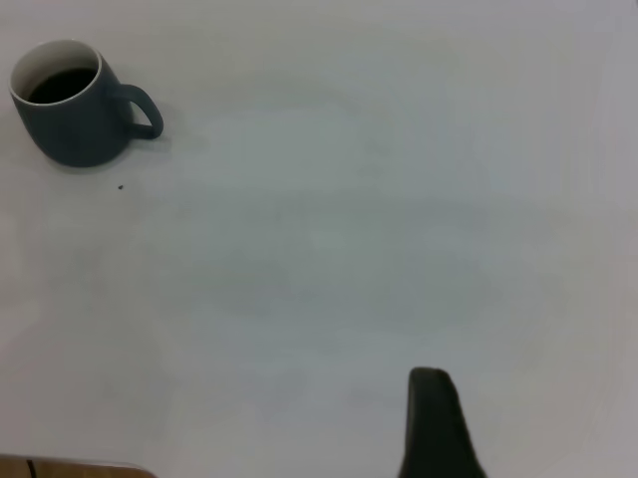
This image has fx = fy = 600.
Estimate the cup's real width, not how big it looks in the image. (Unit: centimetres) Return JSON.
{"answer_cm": 9.1}
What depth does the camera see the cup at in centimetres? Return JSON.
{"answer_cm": 51.7}
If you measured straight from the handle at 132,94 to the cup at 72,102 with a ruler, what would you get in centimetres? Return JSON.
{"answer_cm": 5.4}
